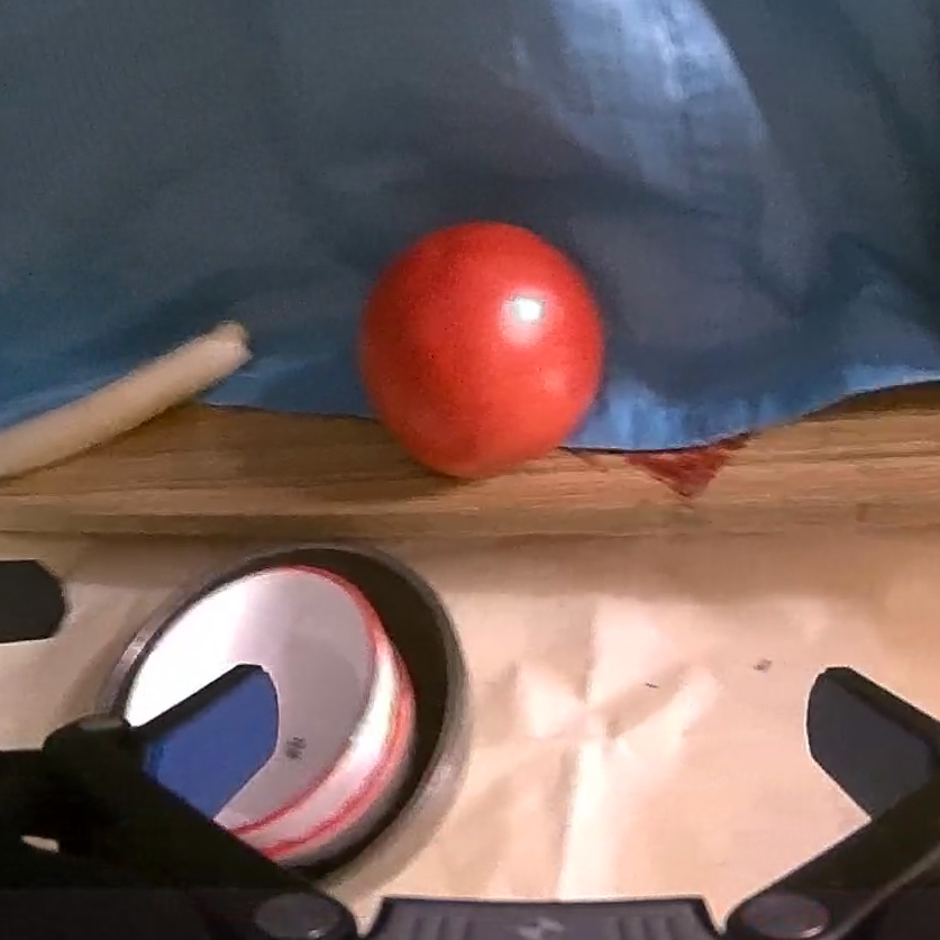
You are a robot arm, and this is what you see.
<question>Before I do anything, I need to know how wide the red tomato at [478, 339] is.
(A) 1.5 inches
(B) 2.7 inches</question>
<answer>(B)</answer>
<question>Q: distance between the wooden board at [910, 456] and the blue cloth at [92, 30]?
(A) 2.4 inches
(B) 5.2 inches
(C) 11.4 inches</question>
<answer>(C)</answer>
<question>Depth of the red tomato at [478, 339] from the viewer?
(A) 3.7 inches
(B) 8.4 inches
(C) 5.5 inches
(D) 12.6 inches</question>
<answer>(B)</answer>
